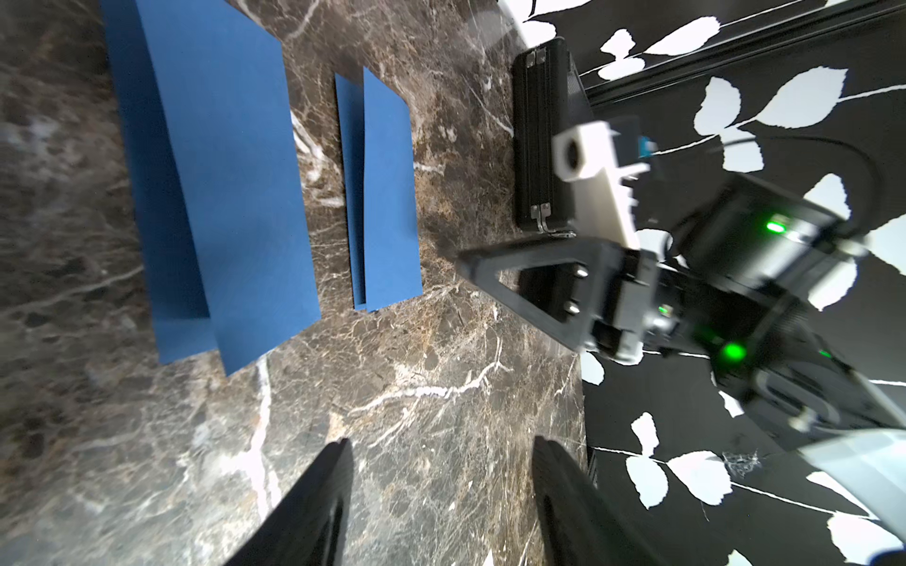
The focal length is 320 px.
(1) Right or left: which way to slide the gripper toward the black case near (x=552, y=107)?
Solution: right
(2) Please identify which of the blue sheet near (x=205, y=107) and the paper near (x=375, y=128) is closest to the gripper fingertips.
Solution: the blue sheet
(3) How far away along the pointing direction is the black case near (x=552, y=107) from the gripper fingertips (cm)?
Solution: approximately 34.1 cm
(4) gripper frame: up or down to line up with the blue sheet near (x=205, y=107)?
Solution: up
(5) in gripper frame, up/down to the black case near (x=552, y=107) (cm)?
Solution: up 8.5 cm
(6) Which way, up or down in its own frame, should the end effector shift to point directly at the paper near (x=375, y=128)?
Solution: up
